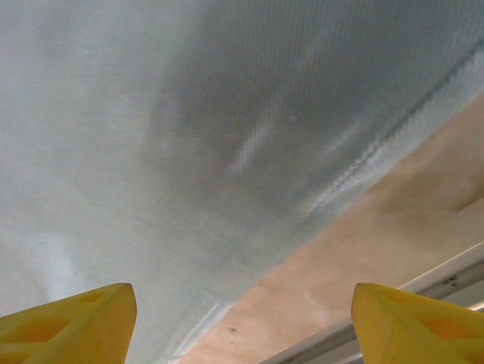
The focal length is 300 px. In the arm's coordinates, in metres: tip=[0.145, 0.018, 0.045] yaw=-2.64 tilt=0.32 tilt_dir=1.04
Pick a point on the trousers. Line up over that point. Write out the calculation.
Trousers: at (189, 114)
Where the gripper would land: (267, 221)
Offset right in the picture ≈ -0.029 m
Offset up in the picture ≈ 0.042 m
Picture right, in the arm's axes = (cos(yaw), sin(yaw)) = (cos(-2.64), sin(-2.64)) = (-0.877, -0.481)
Picture up, in the arm's axes = (-sin(yaw), cos(yaw)) = (0.481, -0.877)
Move = offset right * picture right + offset up * picture up = -0.029 * (-0.877, -0.481) + 0.042 * (0.481, -0.877) = (0.046, -0.023) m
New position = tip + move = (0.145, 0.018) + (0.046, -0.023) = (0.191, -0.005) m
Distance to move = sqrt(0.046^2 + (-0.023)^2) = 0.051 m
Already lined up (within 0.02 m)? 0.051 >= 0.02, so no
